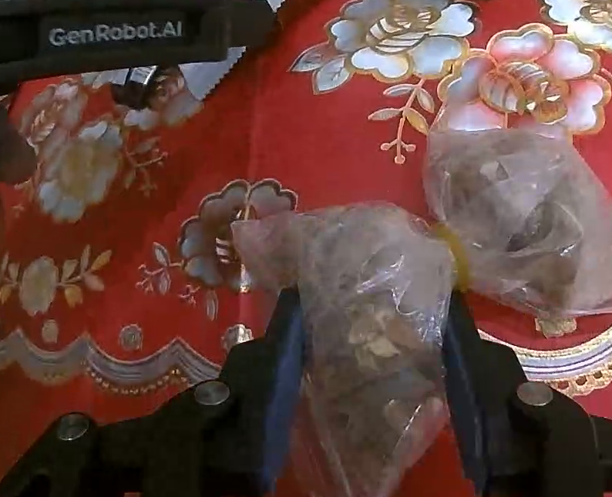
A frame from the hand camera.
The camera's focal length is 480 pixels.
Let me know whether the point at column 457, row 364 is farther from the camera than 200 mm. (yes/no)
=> no
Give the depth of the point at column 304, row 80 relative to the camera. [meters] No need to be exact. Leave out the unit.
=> 0.18
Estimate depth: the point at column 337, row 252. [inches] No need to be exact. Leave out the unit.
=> 4
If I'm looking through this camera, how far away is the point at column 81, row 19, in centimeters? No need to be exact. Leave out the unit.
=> 10
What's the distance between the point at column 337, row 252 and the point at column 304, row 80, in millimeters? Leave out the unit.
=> 95
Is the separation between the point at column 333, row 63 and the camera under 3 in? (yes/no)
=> no
